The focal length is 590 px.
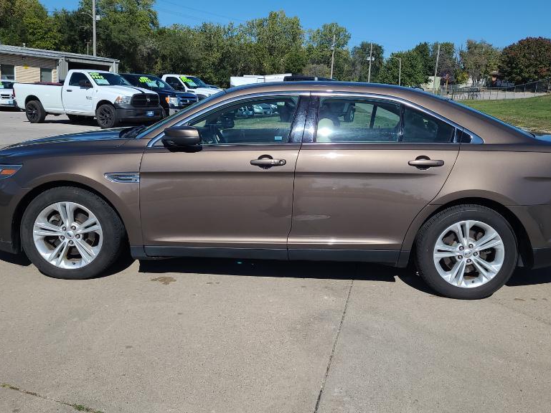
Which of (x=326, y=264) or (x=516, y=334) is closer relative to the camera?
(x=516, y=334)

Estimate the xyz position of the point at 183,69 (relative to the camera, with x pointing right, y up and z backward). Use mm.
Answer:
(-10918, 16281, -69885)

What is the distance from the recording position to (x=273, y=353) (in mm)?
3634

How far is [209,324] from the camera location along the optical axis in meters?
4.04

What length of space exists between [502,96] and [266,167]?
58.3 metres

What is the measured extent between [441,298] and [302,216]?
1.29 meters

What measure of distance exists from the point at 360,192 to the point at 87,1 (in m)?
79.3

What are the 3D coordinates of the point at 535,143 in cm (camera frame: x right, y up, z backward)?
(200, 48, -448)

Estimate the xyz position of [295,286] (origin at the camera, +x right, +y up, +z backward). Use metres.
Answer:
(0.16, -0.66, -4.83)

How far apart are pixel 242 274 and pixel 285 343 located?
1408 mm

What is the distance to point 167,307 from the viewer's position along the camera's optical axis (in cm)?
433

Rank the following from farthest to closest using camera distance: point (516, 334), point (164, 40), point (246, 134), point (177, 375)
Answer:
point (164, 40)
point (246, 134)
point (516, 334)
point (177, 375)

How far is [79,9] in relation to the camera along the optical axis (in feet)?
202

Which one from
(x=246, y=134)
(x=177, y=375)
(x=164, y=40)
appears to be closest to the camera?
(x=177, y=375)

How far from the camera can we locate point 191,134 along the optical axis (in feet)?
14.4

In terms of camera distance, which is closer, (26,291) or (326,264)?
(26,291)

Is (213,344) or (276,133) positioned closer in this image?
(213,344)

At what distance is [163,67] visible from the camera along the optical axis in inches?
2654

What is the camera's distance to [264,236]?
15.0 ft

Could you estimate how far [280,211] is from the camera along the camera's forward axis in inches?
177

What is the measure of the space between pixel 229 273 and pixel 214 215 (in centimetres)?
78

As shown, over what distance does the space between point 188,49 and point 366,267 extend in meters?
66.1

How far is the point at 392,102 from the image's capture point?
4.59 metres
